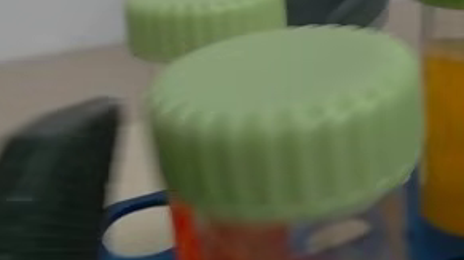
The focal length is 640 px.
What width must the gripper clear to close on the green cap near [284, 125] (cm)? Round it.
3
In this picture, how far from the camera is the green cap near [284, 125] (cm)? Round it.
7
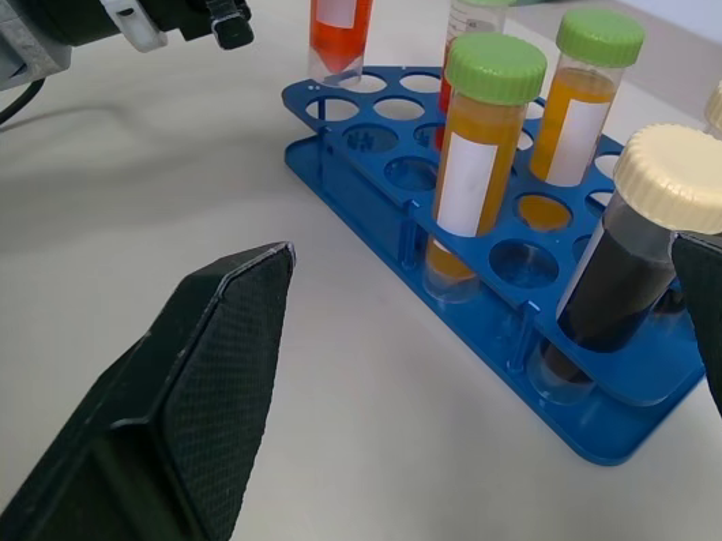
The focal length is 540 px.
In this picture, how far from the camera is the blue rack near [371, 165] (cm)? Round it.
25
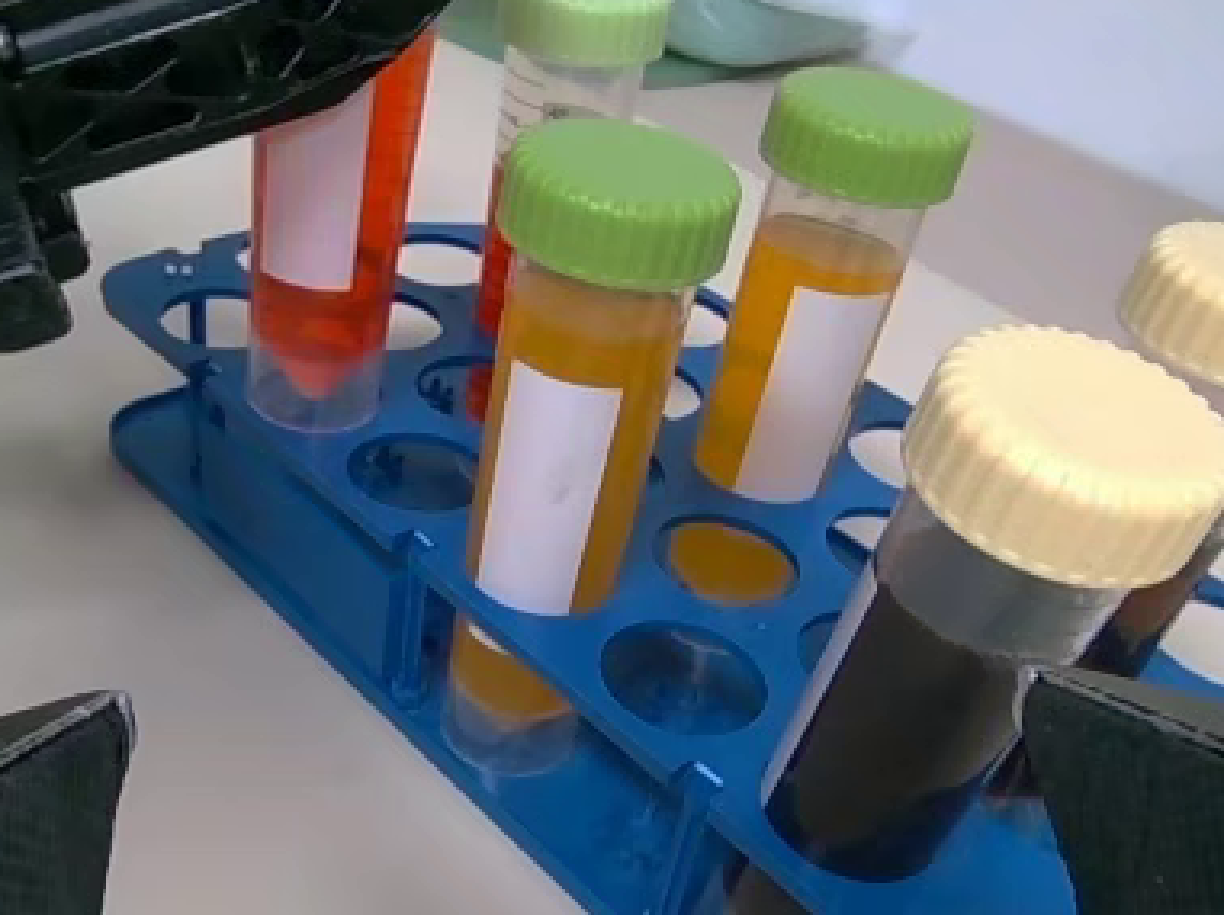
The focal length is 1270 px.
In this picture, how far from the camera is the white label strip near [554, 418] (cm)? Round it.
20
